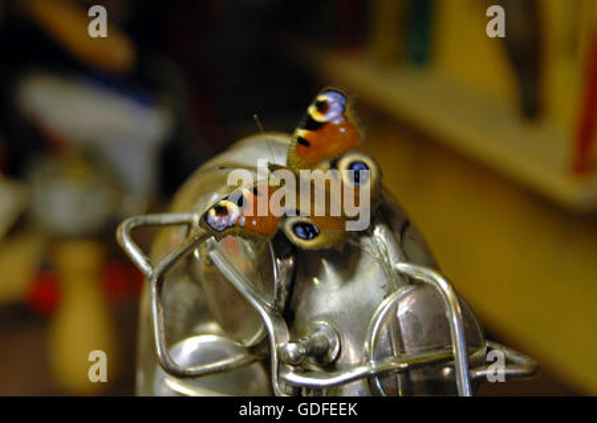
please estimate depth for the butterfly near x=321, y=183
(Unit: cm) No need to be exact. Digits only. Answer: 32
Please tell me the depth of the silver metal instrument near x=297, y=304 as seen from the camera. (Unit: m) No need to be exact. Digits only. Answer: 0.33
